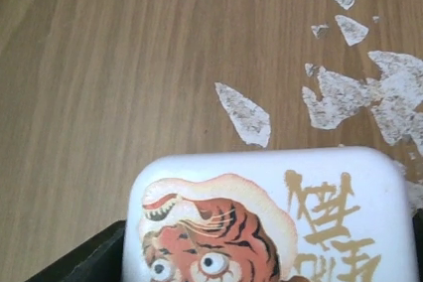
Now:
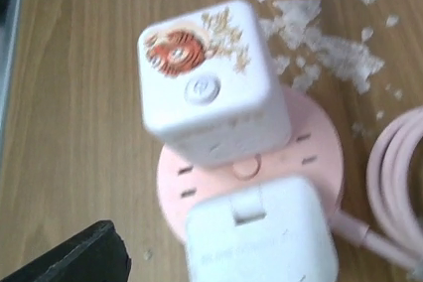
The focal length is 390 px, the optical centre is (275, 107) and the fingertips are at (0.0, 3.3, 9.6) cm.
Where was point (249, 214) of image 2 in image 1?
out of view
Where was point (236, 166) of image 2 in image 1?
out of view
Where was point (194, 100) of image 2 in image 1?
out of view
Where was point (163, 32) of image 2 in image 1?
[192, 189]
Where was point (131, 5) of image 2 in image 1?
out of view
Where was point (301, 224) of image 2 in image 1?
out of view
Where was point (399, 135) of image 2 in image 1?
out of view
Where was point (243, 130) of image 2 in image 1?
out of view
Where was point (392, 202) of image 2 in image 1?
out of view
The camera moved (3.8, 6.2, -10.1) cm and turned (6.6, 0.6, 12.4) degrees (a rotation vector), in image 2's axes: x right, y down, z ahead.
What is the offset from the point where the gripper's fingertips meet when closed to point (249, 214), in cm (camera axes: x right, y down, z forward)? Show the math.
Match in image 1: out of view, so can't triangulate
Depth ~ 17.8 cm
Right of the camera = (x - centre x) * depth / focal length = (249 - 275) * 17.8 / 390 = -1.2 cm
Down from the camera = (y - centre y) * depth / focal length = (214 - 107) * 17.8 / 390 = 4.9 cm
Offset = (right, down, depth) - fingertips = (-1.2, 4.9, 17.8) - (0.0, 3.3, 9.6) = (-1.2, 1.6, 8.2) cm
Would the fingertips close on that exact spot? no
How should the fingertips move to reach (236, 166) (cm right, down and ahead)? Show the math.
Match in image 1: out of view, so can't triangulate
Depth ~ 20.2 cm
Right of the camera = (x - centre x) * depth / focal length = (236 - 275) * 20.2 / 390 = -2.0 cm
Down from the camera = (y - centre y) * depth / focal length = (166 - 107) * 20.2 / 390 = 3.1 cm
Offset = (right, down, depth) - fingertips = (-2.0, 3.1, 20.2) - (0.0, 3.3, 9.6) = (-2.0, -0.2, 10.6) cm
Would the fingertips close on that exact spot? no
